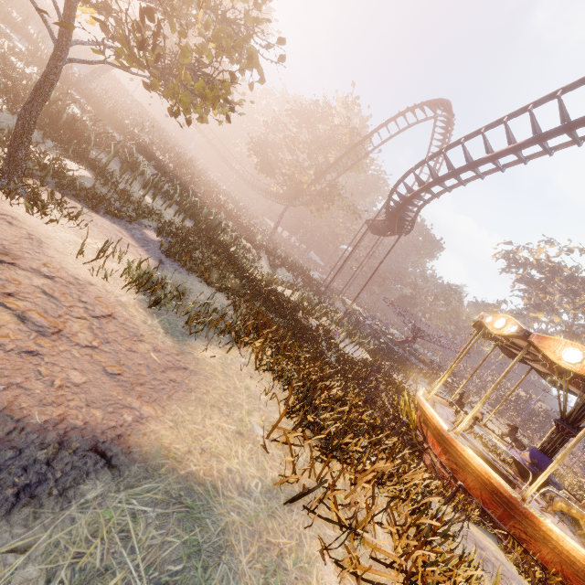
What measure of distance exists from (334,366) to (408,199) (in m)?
11.2

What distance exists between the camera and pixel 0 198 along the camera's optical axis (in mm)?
4664

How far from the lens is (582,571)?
630 centimetres

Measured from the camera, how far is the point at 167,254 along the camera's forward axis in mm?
7508

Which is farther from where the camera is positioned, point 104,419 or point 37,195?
point 37,195

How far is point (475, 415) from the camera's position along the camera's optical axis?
9.16 m

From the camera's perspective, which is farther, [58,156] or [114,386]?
[58,156]

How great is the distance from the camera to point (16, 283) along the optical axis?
3.18m

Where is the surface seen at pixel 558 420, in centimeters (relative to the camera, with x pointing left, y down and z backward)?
(-856, 414, -943)

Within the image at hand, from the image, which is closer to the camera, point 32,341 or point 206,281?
point 32,341

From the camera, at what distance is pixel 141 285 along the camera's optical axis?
5004 millimetres

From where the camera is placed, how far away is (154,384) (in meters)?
3.09

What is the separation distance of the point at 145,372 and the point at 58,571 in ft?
5.96

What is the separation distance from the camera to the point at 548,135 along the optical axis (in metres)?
11.2

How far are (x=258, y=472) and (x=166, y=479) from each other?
943 millimetres

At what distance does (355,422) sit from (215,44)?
259 inches

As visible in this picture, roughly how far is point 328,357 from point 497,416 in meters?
36.0

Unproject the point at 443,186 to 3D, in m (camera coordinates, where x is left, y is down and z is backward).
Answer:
(-8.20, -5.72, -15.86)

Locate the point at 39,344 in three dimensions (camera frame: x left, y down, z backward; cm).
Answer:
(230, 47, -266)

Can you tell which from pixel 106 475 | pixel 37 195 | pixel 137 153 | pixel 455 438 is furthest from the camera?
pixel 137 153

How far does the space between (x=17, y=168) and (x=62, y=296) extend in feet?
10.6

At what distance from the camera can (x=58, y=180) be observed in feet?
22.6

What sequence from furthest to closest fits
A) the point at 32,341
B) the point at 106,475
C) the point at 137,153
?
1. the point at 137,153
2. the point at 32,341
3. the point at 106,475
